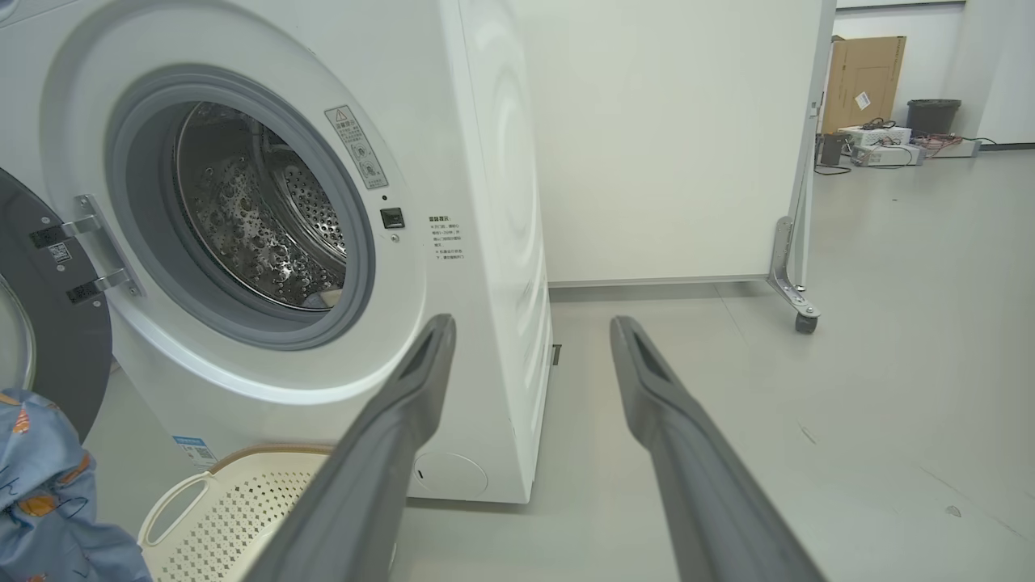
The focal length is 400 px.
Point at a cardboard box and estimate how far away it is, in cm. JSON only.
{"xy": [860, 80], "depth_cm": 215.8}
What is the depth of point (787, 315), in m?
0.967
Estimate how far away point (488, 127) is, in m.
0.403
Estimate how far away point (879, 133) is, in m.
2.148
